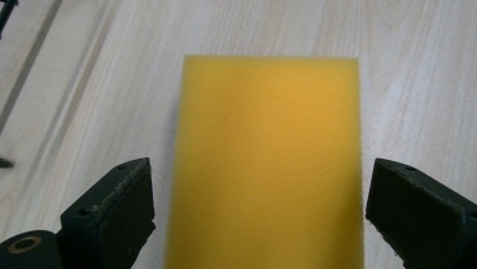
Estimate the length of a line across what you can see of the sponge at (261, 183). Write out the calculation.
Real span ≈ 6.7 cm
Edge pixels: (173, 183), (359, 183)
Span in pixels = 359 − 173 = 186 px
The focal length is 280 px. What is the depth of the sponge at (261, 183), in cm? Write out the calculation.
Distance = focal length × real span / span in pixels = 280 × 6.7 / 186 = 10.1 cm
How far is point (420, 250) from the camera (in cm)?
7.4
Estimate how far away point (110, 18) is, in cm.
15.8
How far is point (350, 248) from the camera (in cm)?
9.6
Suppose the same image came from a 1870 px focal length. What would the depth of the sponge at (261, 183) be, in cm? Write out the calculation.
Distance = focal length × real span / span in pixels = 1870 × 6.7 / 186 = 67.4 cm
